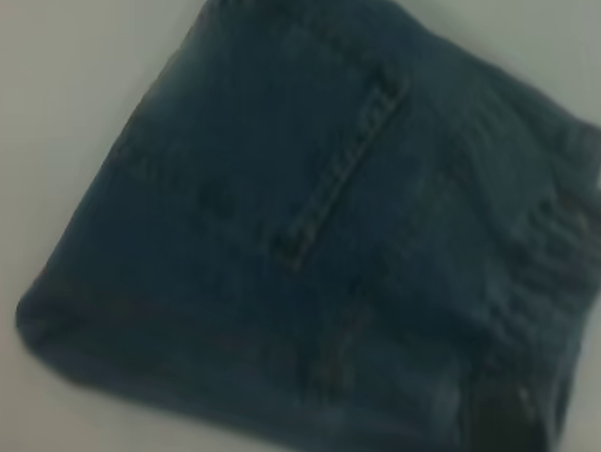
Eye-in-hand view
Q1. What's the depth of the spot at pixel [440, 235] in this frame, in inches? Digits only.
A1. 21.4

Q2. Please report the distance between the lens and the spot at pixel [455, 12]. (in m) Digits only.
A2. 0.576

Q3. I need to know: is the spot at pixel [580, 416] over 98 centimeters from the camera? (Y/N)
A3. N.

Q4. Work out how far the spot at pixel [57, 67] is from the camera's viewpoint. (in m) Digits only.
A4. 0.578

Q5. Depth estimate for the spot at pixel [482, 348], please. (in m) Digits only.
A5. 0.534

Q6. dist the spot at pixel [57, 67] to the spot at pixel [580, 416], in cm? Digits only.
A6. 34.5

